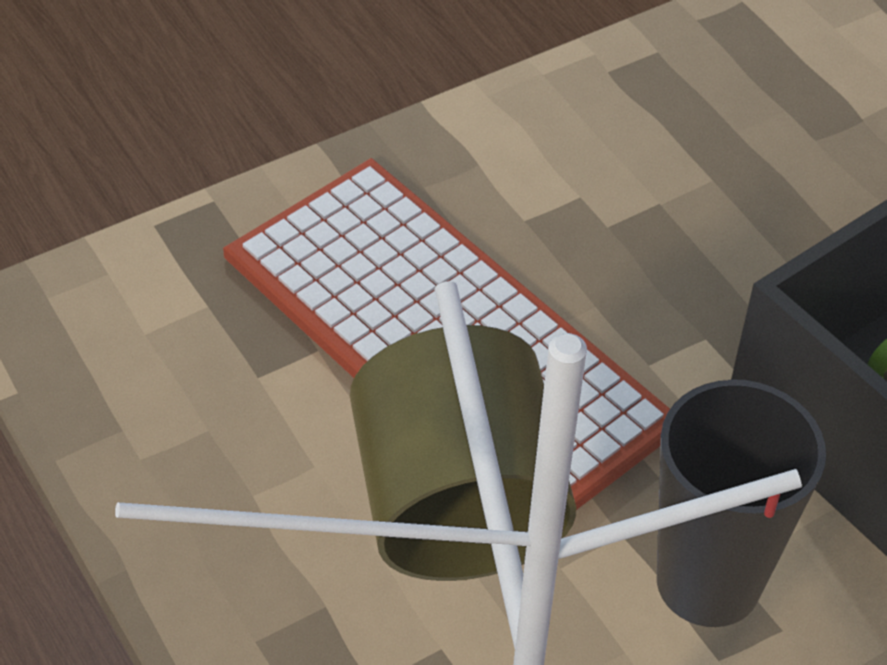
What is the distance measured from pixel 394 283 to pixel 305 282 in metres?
0.06

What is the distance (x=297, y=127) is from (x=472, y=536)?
156.3cm

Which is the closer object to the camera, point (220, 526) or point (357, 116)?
point (220, 526)

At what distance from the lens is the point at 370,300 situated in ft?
4.04

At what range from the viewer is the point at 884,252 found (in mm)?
1184

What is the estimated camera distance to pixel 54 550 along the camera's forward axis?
72.25 inches

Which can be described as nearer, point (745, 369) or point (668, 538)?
point (668, 538)

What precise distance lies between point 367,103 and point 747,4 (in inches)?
33.64

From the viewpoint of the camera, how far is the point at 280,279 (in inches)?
48.80

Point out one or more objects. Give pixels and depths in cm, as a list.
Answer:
- cup [717,457]: 79.4 cm

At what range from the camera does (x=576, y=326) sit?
1242 millimetres

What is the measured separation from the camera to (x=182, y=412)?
1189 millimetres

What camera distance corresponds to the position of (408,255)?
1.25 meters

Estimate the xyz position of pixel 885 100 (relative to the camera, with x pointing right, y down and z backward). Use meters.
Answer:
(0.325, -0.171, -1.386)

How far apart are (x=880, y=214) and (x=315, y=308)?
1.188 ft

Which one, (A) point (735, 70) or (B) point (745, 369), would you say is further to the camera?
(A) point (735, 70)

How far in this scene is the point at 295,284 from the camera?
4.055 ft

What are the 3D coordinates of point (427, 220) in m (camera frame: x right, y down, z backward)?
(-0.011, -0.076, -1.275)
